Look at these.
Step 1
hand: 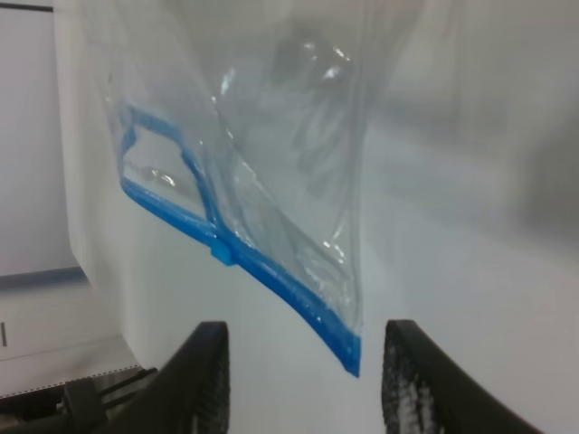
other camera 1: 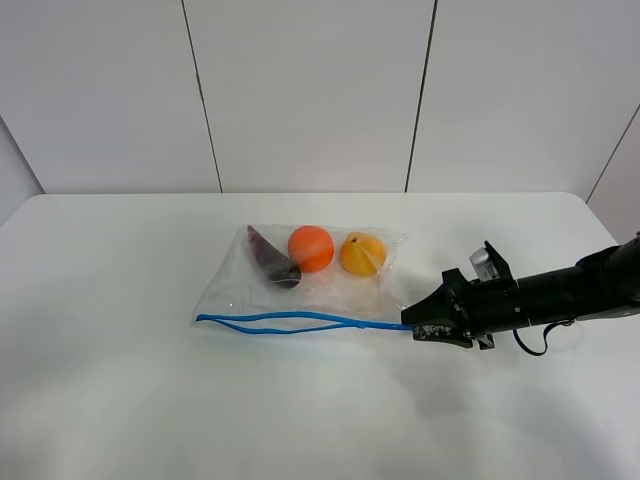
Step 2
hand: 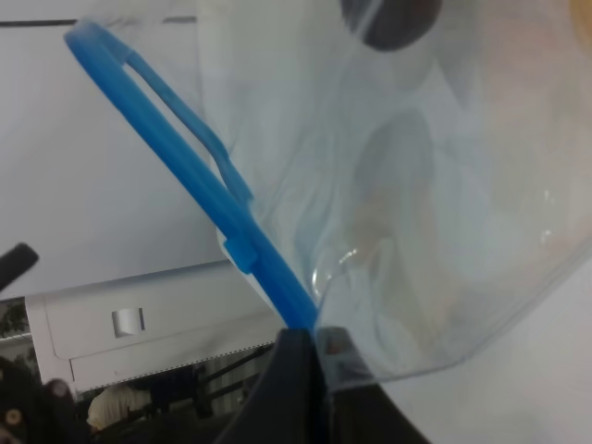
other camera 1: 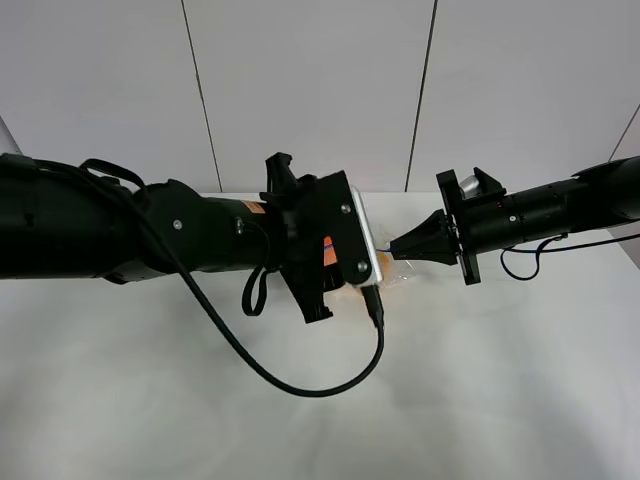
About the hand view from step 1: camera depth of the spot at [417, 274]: 17.3 cm
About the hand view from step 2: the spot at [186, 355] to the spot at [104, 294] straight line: 32.9 cm
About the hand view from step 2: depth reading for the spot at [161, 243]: 99.3 cm
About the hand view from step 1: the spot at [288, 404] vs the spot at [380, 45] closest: the spot at [380, 45]
